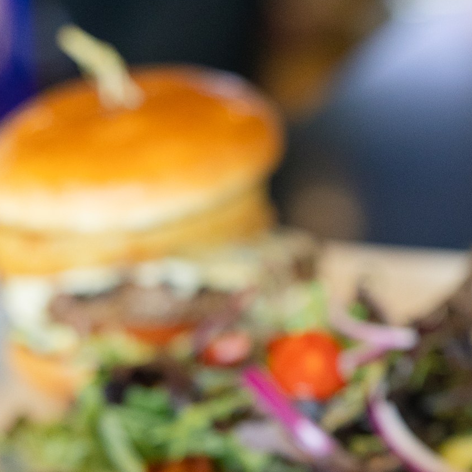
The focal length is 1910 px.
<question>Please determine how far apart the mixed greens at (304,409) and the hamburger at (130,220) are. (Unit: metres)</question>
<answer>Approximately 0.14 m</answer>
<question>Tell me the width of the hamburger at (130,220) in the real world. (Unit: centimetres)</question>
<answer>Approximately 12 cm</answer>
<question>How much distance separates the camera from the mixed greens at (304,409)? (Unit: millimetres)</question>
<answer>Approximately 635 mm</answer>
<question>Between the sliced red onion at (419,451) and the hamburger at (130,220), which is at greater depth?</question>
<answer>The hamburger</answer>
